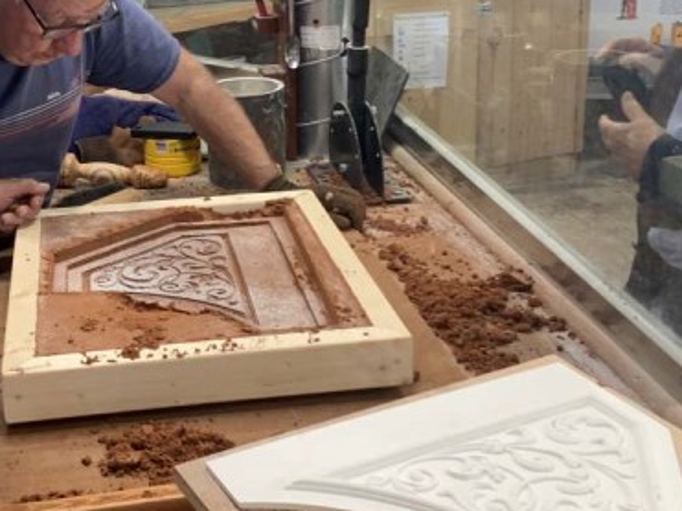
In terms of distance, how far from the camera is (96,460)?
48.7 inches

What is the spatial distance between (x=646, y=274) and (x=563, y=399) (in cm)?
45

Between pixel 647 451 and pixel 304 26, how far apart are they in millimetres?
1427

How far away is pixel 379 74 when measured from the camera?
2.31m

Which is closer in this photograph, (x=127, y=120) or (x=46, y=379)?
(x=46, y=379)

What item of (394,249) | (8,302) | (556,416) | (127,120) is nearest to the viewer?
(556,416)

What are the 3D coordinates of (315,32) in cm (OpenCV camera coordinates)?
(-6, -49, 225)

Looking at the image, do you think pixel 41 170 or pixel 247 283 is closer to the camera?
pixel 247 283

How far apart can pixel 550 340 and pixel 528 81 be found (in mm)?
794

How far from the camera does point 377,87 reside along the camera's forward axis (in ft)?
7.57

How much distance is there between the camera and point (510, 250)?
1.86 metres

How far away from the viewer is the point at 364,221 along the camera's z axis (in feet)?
6.46

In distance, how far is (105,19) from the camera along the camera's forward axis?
74.0 inches

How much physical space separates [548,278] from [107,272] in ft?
2.34

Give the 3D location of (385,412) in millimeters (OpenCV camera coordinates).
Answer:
(44, 165, 1116)

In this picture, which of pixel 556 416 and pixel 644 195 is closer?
pixel 556 416

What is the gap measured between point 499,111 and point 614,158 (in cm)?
57

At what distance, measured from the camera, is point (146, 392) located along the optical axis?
4.29 feet

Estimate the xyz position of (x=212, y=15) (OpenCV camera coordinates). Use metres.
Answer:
(-0.41, -0.77, 3.24)

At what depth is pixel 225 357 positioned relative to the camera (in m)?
1.30

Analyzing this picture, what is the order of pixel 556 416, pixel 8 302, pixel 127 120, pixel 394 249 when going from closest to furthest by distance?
pixel 556 416 < pixel 8 302 < pixel 394 249 < pixel 127 120

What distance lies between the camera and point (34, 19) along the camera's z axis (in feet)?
5.66

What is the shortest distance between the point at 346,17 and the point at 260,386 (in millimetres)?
1175
